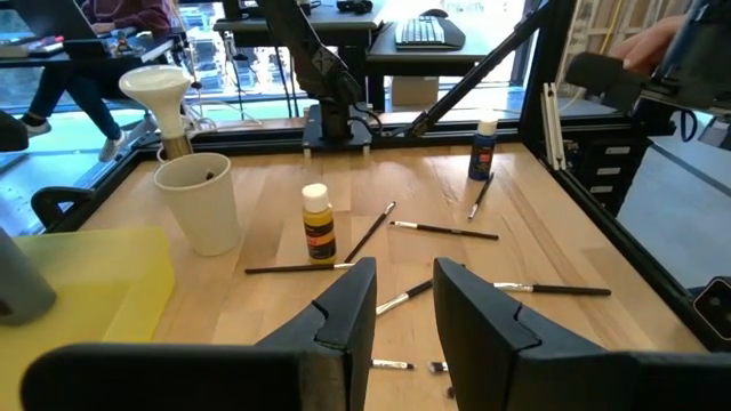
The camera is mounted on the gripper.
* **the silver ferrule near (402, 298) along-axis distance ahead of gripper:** 10 inches
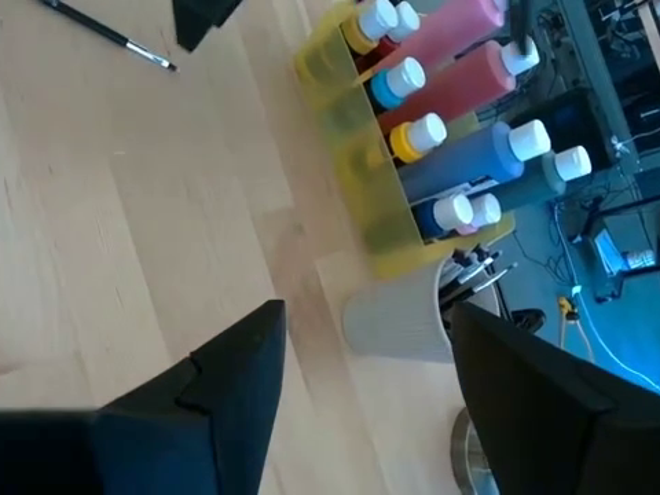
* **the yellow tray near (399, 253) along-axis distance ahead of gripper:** 11 inches
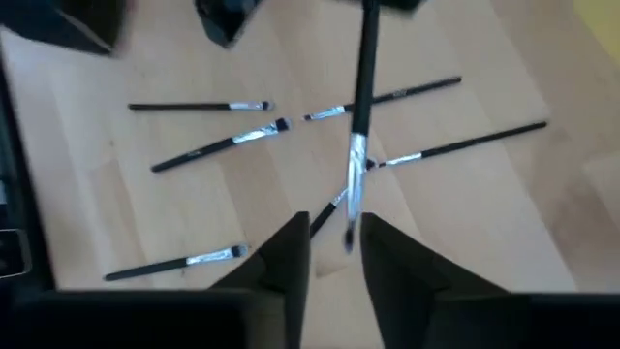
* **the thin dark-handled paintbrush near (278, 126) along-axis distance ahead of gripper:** 7 inches
